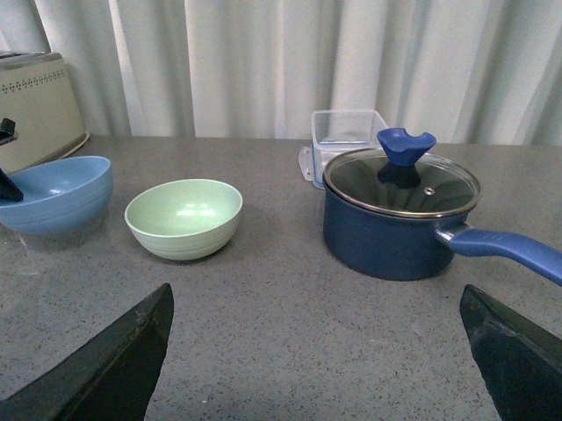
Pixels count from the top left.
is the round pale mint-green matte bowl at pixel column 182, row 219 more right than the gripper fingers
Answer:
no
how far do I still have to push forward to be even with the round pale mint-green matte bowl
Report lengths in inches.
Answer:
12.6
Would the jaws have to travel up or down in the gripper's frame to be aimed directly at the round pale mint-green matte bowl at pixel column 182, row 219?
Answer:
down
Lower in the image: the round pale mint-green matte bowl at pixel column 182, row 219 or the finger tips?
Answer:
the finger tips
